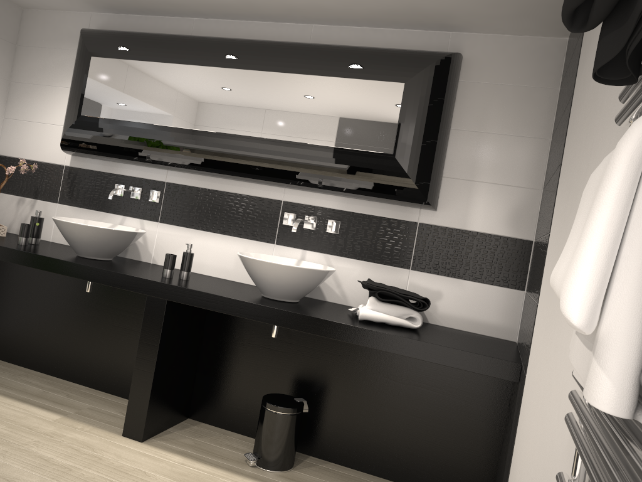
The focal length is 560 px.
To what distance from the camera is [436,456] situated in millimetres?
2927

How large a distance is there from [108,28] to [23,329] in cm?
218

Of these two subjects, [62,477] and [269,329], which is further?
[269,329]

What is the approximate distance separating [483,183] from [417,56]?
793 millimetres

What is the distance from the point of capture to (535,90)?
10.1 feet

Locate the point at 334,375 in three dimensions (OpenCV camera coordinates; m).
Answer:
(0.08, 0.86, 3.12)

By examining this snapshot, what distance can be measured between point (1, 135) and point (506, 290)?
376 cm

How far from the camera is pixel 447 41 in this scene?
10.6 feet

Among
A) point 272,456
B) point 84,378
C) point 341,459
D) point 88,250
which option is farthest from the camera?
point 84,378

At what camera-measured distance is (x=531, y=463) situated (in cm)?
154

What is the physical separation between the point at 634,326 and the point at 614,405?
7 cm

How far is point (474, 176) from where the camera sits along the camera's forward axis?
314cm

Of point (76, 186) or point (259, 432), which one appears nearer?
point (259, 432)

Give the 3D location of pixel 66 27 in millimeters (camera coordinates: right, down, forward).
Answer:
(-1866, -1428, 4079)

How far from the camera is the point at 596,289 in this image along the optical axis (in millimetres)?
504

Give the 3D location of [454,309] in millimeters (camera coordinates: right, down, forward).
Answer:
(753, 485, 3126)

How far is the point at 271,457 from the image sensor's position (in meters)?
2.85

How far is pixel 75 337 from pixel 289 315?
1.76 metres

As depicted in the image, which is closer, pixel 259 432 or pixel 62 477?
pixel 62 477

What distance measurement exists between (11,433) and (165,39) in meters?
2.43

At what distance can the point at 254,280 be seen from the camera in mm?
3011

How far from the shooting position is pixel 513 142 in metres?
3.09

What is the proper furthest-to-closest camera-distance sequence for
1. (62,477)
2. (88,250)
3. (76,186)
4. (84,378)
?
(76,186) → (84,378) → (88,250) → (62,477)
